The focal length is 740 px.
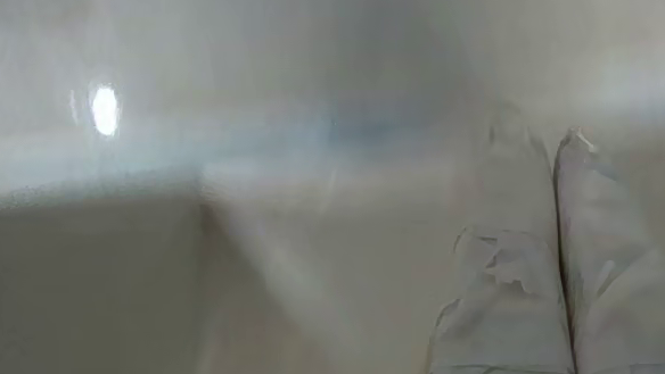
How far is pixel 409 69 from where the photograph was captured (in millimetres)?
374

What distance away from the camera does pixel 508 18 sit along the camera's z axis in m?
0.387

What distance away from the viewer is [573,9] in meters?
0.387

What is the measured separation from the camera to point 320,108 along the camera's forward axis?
1.199 feet

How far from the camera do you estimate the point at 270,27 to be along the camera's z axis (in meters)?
0.406

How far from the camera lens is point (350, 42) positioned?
39.1 centimetres

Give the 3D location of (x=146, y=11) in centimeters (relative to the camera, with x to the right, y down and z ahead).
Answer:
(-9.6, -9.4, 42.5)

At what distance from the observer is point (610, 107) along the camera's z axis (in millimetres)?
350

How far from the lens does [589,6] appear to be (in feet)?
1.268

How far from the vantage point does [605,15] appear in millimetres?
381
